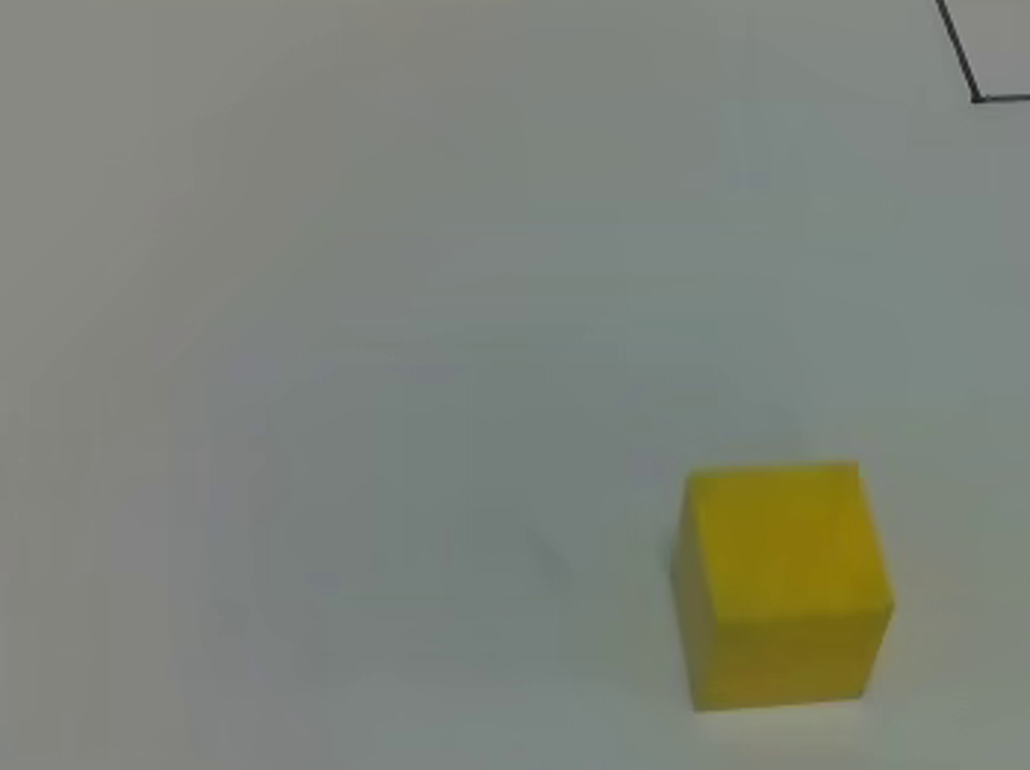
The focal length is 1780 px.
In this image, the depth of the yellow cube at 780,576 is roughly 14.8 inches.
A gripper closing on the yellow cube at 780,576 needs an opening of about 1.9 inches.
